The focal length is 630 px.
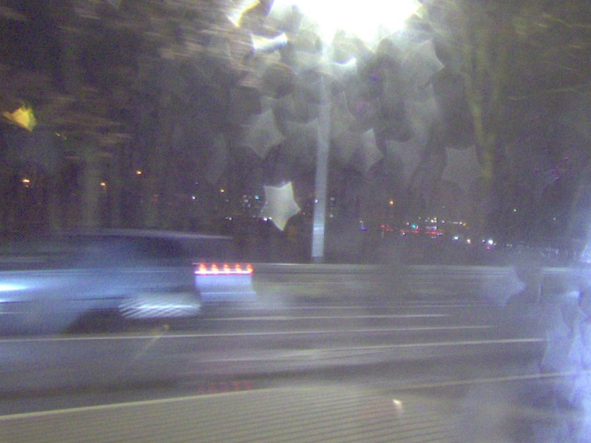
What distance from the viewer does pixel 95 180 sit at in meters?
16.8

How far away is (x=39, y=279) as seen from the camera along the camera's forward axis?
9449mm

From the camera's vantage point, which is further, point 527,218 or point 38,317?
point 527,218

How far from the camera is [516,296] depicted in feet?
46.7

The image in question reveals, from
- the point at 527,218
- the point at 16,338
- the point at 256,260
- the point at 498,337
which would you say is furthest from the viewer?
the point at 527,218

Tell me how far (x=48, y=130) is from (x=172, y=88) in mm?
3990

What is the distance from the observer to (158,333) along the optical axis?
377 inches

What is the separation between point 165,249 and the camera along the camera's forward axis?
32.7 feet

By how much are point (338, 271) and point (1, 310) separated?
6581mm

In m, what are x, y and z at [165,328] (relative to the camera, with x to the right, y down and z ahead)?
(-1.79, 1.45, 9.20)

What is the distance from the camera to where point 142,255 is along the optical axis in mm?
9845

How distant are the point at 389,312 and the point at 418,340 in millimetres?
4011

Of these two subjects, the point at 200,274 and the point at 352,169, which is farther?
the point at 352,169

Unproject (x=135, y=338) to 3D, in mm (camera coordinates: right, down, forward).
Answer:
(-2331, 1666, 9726)

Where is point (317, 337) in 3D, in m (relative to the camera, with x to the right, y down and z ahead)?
(0.30, 1.47, 8.34)

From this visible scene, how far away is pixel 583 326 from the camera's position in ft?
30.7

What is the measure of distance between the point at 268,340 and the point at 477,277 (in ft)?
26.2

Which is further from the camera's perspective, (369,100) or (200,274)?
(369,100)

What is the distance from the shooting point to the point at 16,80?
15773 millimetres

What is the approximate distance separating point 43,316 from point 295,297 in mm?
3730

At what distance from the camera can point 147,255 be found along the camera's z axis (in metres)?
9.82

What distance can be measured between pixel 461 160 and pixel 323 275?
739 cm

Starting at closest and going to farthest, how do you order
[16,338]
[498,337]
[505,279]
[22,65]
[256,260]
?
1. [498,337]
2. [16,338]
3. [256,260]
4. [505,279]
5. [22,65]
